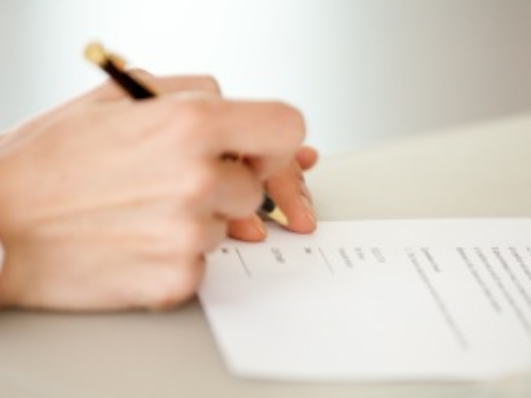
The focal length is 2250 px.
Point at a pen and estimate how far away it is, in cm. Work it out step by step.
Pixel: (146, 92)
Endpoints: (88, 45), (287, 224)
Size in the image = sqrt((287 - 88)^2 + (224 - 45)^2) = 268 px
Real size: about 14.8 cm
Distance from the camera = focal length * real size / size in the image = 2250 * 14.8 / 268 = 124.3 cm
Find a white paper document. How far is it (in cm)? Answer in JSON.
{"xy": [401, 296], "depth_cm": 119.4}
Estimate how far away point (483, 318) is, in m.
1.165
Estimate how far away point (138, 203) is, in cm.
120.2
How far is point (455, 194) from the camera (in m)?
1.397
